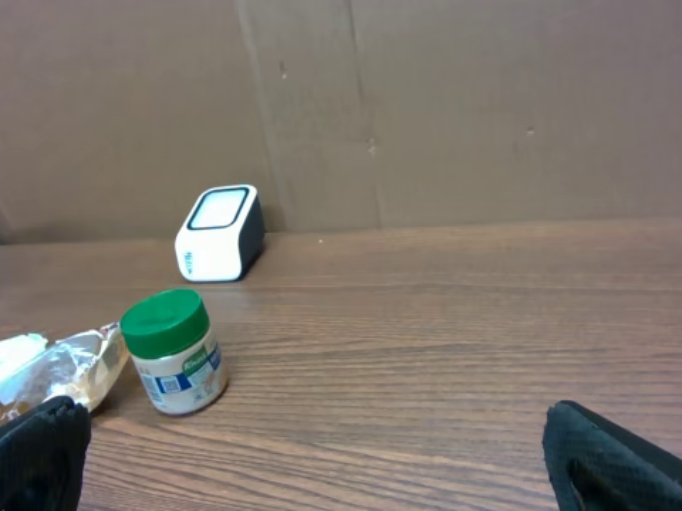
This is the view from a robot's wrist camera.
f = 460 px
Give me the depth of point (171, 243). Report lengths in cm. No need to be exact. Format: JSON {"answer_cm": 74}
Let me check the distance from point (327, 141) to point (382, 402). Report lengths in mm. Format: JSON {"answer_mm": 379}
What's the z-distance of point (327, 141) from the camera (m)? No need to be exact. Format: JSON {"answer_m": 0.62}
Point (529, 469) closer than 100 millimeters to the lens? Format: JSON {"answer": false}
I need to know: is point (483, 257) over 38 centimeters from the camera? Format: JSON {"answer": true}
